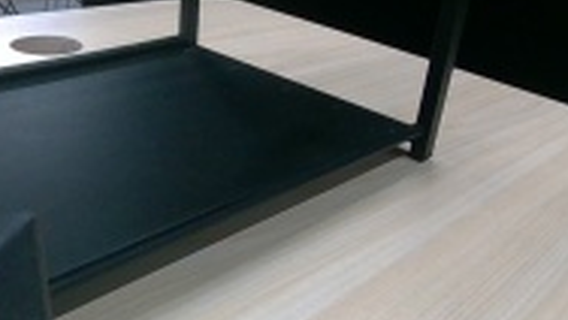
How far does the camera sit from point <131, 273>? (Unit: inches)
8.4 in
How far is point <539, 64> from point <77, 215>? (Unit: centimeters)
72.7 cm
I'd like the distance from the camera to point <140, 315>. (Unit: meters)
0.195 m
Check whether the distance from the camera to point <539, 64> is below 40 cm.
no
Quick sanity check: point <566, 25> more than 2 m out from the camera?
no
